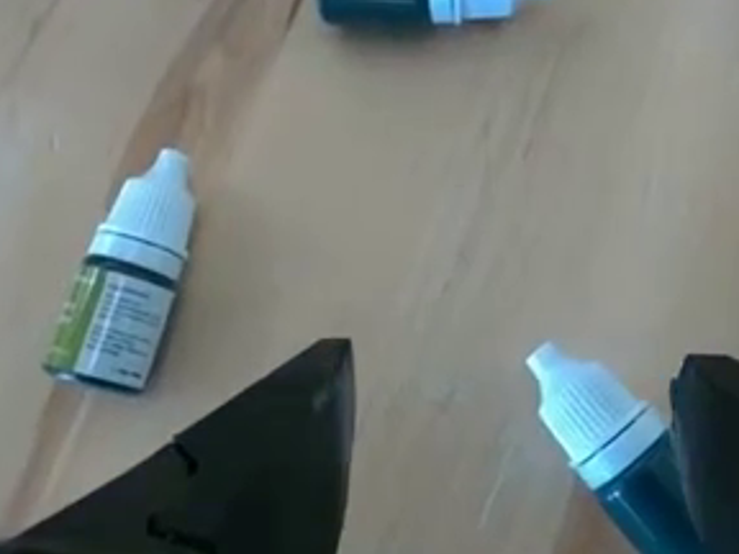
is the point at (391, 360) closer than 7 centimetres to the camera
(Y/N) N
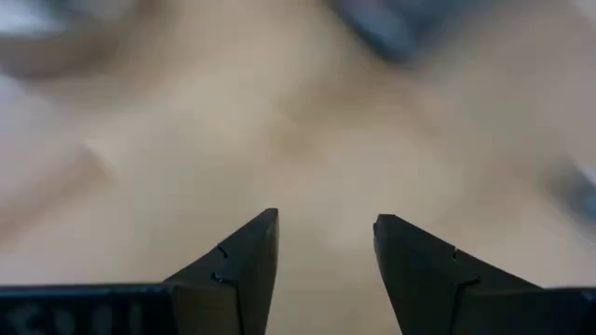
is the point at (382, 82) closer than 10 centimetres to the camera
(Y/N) N
